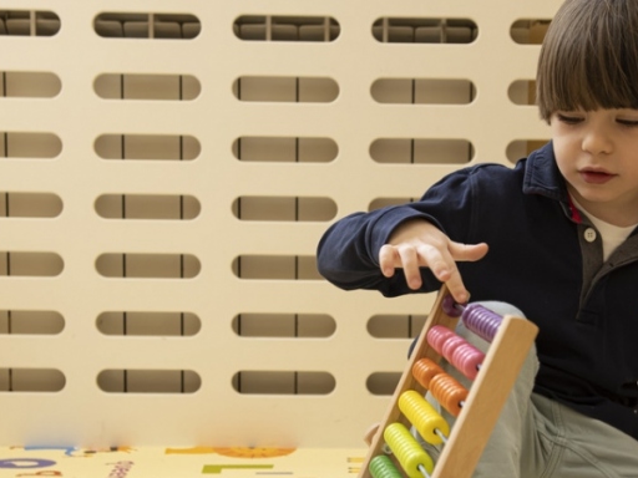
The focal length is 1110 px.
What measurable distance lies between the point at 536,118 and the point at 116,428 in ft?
2.43

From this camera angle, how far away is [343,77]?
1.53 meters

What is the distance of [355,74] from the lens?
153cm

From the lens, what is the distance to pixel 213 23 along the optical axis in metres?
1.53

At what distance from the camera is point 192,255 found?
1.65 meters

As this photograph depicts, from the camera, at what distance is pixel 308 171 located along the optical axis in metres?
1.54

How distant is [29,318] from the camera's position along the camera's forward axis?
1648mm

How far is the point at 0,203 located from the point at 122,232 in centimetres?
21

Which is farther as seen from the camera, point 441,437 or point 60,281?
point 60,281

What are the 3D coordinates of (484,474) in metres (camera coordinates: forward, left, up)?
(0.78, -0.12, -0.17)

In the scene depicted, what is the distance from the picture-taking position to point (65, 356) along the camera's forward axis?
1584 millimetres

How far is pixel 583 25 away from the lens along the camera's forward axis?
2.97 feet

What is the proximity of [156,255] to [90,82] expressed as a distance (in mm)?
269

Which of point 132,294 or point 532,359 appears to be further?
point 132,294

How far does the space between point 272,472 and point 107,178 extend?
46 centimetres

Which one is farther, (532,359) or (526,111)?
(526,111)

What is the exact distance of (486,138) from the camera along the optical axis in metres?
1.54

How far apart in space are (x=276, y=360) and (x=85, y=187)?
0.36 meters

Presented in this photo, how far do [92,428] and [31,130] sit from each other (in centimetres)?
43

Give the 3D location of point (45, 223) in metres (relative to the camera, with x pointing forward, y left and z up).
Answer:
(1.56, 0.38, 0.02)

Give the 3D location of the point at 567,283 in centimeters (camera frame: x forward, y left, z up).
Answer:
(96, -22, -4)
